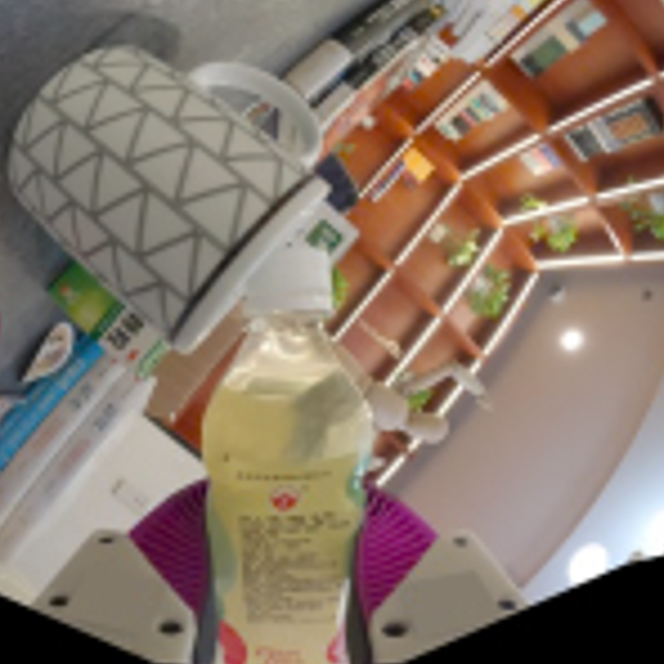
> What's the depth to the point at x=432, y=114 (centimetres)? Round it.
224 centimetres
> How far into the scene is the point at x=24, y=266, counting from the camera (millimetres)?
147 millimetres
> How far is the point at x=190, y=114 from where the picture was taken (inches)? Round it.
4 inches
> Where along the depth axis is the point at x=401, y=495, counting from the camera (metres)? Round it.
2.42 metres
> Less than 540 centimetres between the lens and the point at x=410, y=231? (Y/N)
Y
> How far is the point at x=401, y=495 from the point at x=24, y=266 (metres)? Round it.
2.61 metres
